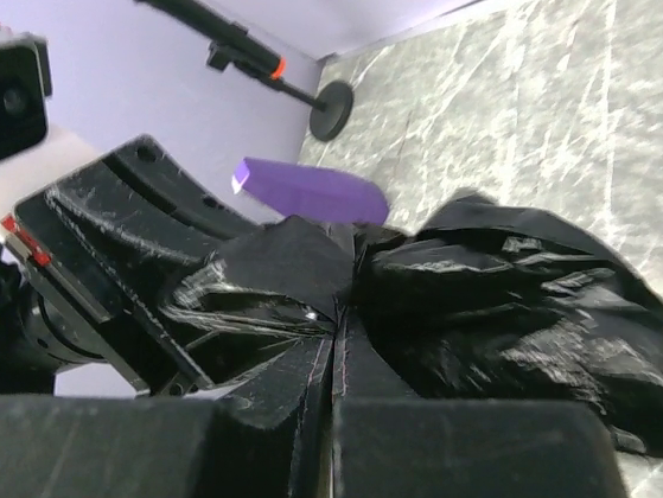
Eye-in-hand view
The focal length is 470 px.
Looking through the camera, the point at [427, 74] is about 65 centimeters away.
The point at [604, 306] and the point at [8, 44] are 21 centimeters apart.
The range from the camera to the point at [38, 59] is 18 centimeters.
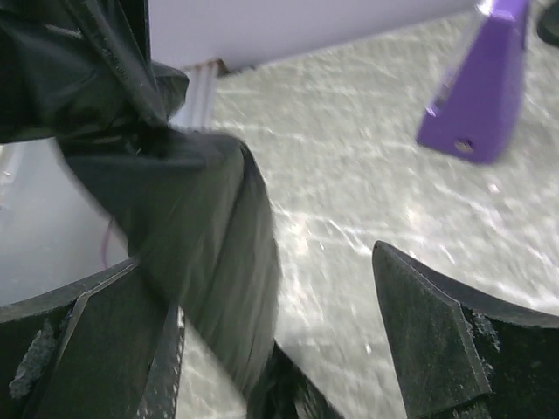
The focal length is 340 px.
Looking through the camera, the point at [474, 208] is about 44 centimeters away.
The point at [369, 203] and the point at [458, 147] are 14 centimeters apart.
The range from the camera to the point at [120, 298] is 10 centimeters.
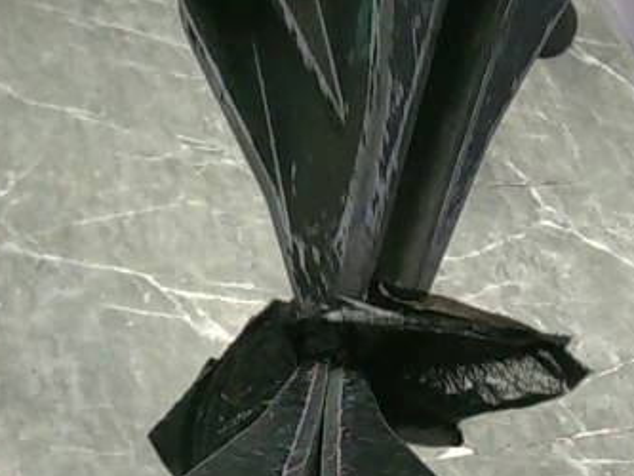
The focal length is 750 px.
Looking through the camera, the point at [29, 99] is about 62 centimeters away.
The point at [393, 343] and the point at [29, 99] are 56 centimeters apart.
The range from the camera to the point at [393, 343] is 14 centimeters.
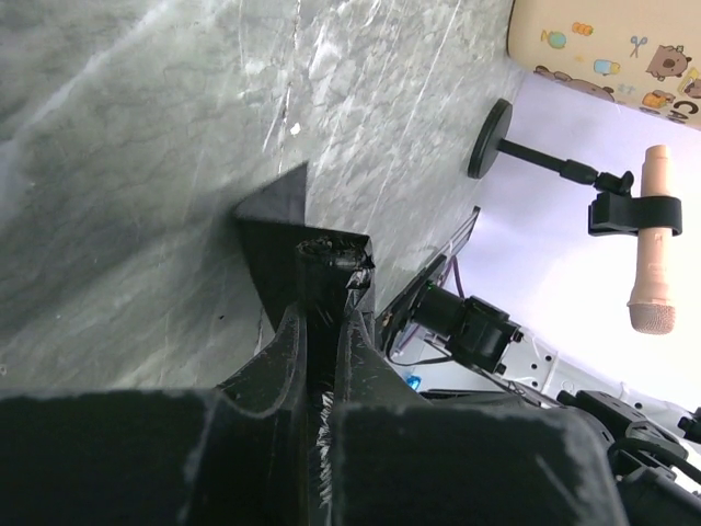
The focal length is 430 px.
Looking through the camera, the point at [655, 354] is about 77 centimeters away.
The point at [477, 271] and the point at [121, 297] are 81 centimeters apart.
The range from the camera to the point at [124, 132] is 13 centimeters.
